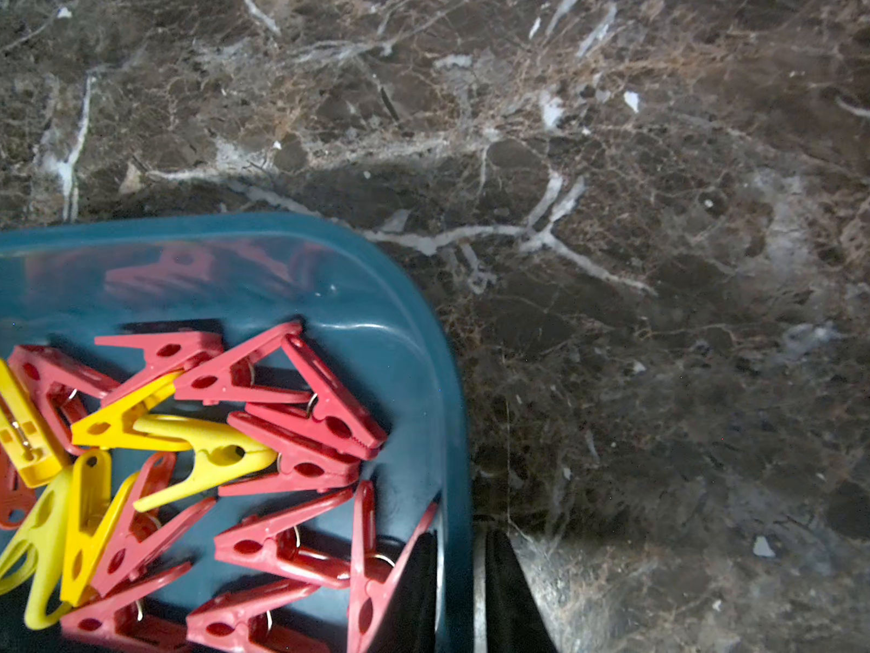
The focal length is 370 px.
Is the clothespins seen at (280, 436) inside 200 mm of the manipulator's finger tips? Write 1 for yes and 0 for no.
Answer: 1
